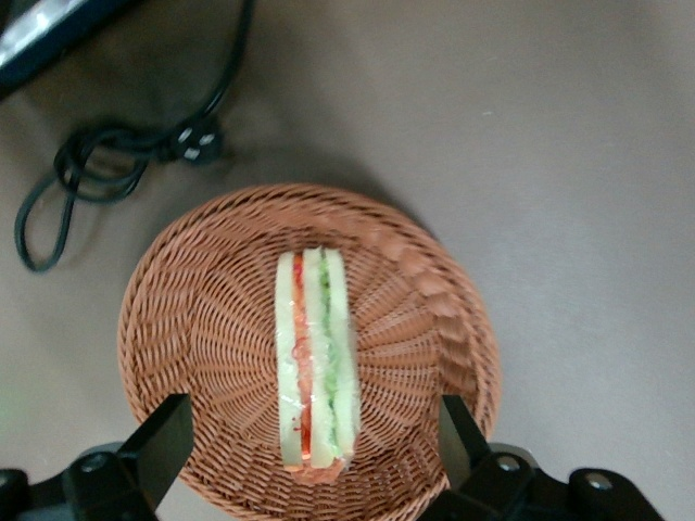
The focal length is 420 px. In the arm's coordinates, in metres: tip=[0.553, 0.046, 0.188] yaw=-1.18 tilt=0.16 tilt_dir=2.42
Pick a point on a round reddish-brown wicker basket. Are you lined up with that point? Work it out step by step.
Round reddish-brown wicker basket: pixel (197, 328)
Where the gripper would land: (364, 281)
Error right in the image ~ -0.147 m
Error up in the image ~ -0.047 m
Image right, in the arm's axes = (cos(yaw), sin(yaw)) = (cos(-1.18), sin(-1.18)) = (0.381, -0.925)
Image up, in the arm's axes = (-sin(yaw), cos(yaw)) = (0.925, 0.381)
Move = error right * image right + error up * image up = -0.147 * (0.381, -0.925) + (-0.047) * (0.925, 0.381) = (-0.099, 0.118) m
Target = tip + move = (0.553, 0.046) + (-0.099, 0.118) = (0.454, 0.164) m
Distance to move = sqrt((-0.099)**2 + 0.118**2) = 0.154 m
Lined up (within 0.02 m)? 0.154 >= 0.02, so no
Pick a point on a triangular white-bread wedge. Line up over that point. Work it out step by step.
Triangular white-bread wedge: pixel (288, 371)
Where the gripper would land: (364, 281)
Error right in the image ~ -0.040 m
Error up in the image ~ -0.037 m
Image right, in the arm's axes = (cos(yaw), sin(yaw)) = (cos(-1.18), sin(-1.18)) = (0.381, -0.925)
Image up, in the arm's axes = (-sin(yaw), cos(yaw)) = (0.925, 0.381)
Move = error right * image right + error up * image up = -0.040 * (0.381, -0.925) + (-0.037) * (0.925, 0.381) = (-0.049, 0.023) m
Target = tip + move = (0.553, 0.046) + (-0.049, 0.023) = (0.504, 0.069) m
Distance to move = sqrt((-0.049)**2 + 0.023**2) = 0.054 m
Lined up before the move (within 0.02 m)? 0.054 >= 0.02, so no
